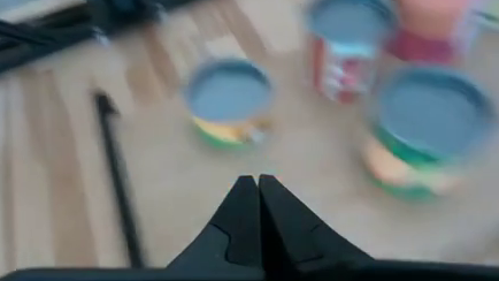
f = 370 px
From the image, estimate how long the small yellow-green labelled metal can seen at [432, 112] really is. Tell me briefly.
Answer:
0.084 meters.
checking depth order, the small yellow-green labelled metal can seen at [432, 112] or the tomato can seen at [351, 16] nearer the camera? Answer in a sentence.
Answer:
The small yellow-green labelled metal can is nearer the lens.
